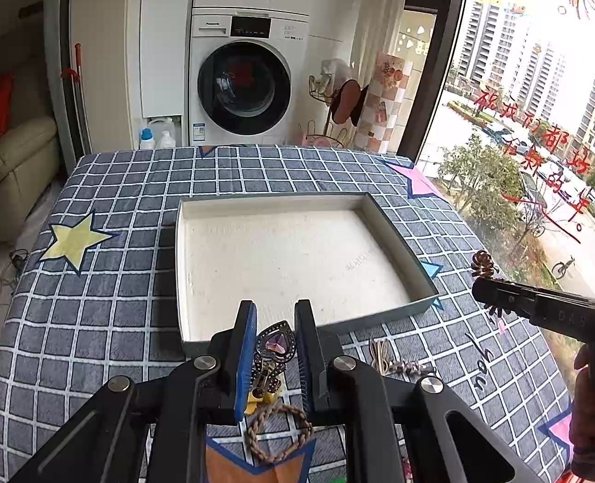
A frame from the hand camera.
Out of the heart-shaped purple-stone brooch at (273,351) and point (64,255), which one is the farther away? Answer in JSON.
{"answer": "point (64,255)"}
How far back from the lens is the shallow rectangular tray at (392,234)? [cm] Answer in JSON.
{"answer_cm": 39.7}
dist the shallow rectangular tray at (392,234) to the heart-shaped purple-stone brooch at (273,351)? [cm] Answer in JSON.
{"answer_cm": 32.2}
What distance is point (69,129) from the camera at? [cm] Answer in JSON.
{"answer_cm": 88.8}
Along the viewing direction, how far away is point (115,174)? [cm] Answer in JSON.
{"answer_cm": 43.0}
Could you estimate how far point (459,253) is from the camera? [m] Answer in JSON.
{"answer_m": 0.432}
